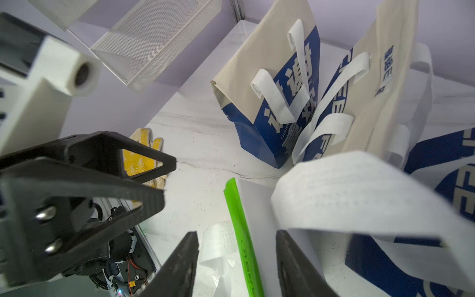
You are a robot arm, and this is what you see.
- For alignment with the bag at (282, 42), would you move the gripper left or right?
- Right
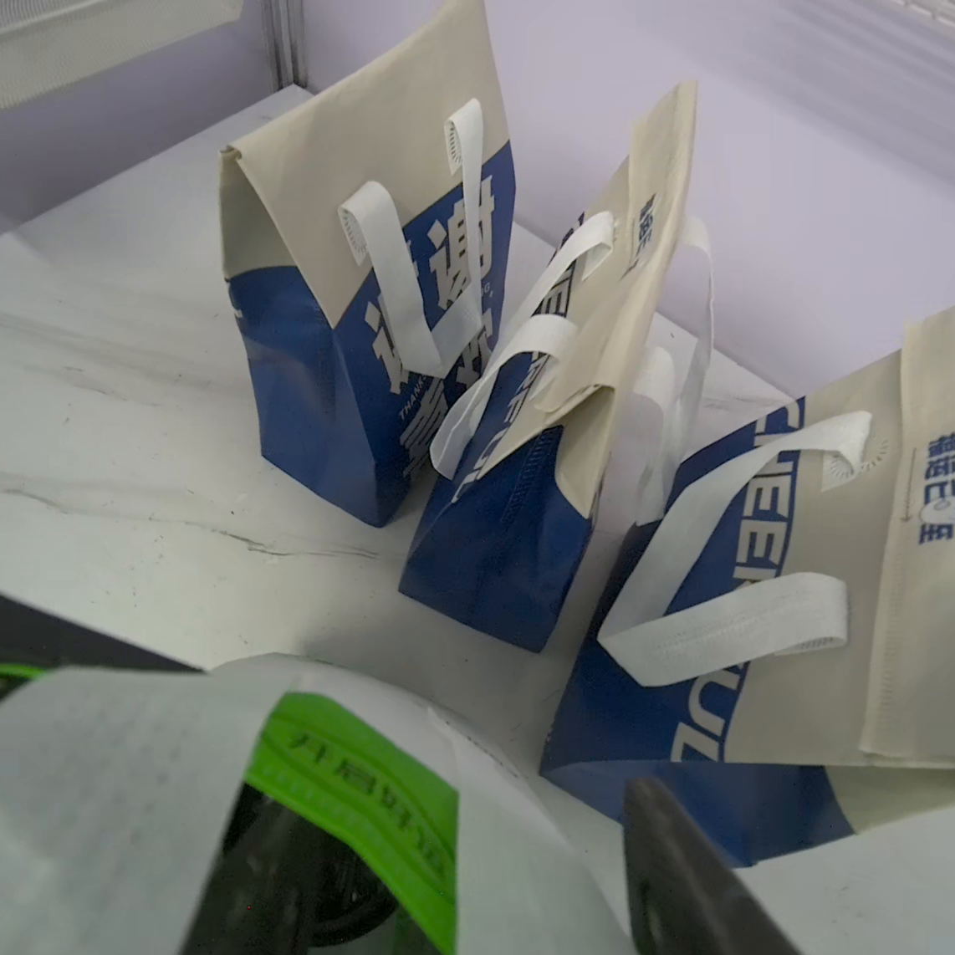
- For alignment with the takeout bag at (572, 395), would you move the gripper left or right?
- Right
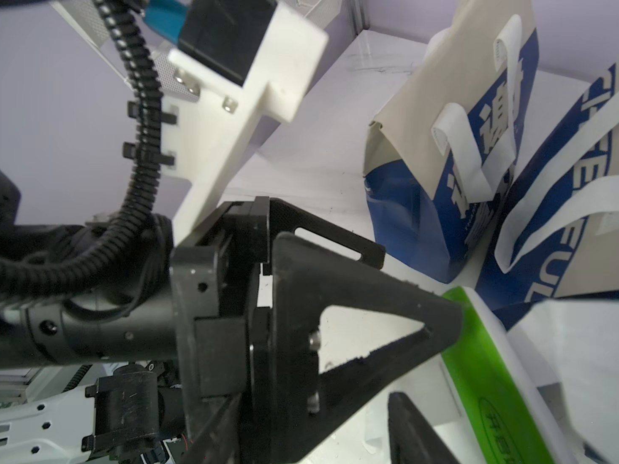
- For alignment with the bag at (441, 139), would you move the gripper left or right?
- Right
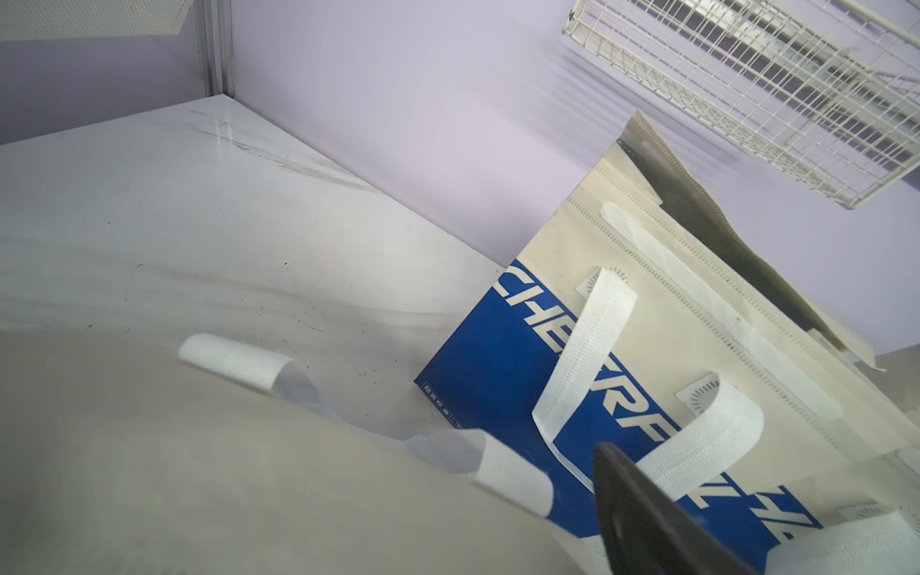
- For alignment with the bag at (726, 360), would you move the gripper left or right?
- Right
